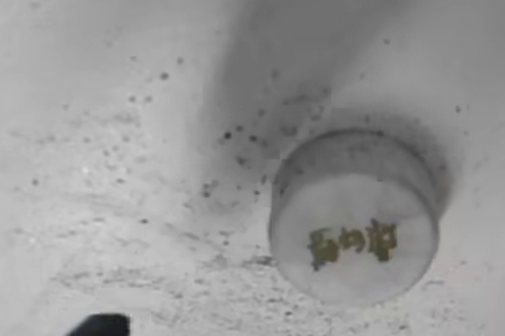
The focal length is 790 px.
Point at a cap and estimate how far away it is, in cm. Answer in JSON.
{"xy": [354, 216], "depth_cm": 12.8}
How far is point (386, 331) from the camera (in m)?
0.15
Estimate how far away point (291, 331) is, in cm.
15.7
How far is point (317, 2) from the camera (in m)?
0.12
